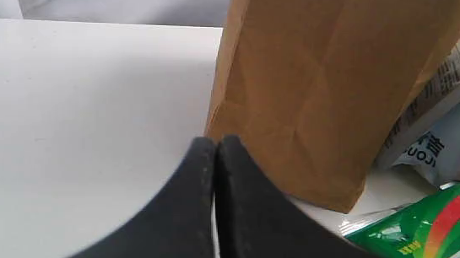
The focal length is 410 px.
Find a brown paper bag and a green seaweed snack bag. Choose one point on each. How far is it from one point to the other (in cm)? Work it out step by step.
Brown paper bag: pixel (343, 18), depth ≈ 28.6 cm
Green seaweed snack bag: pixel (431, 238), depth ≈ 29.3 cm
Offset across the image ≈ 16.5 cm
Depth offset = 29.3 - 28.6 = 0.7 cm
Total distance = √(offset across the image² + depth offset²) = √(16.5² + 0.7²) = 16.5 cm
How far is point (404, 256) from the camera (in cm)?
27.8
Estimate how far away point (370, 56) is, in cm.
29.4
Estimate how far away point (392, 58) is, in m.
0.30
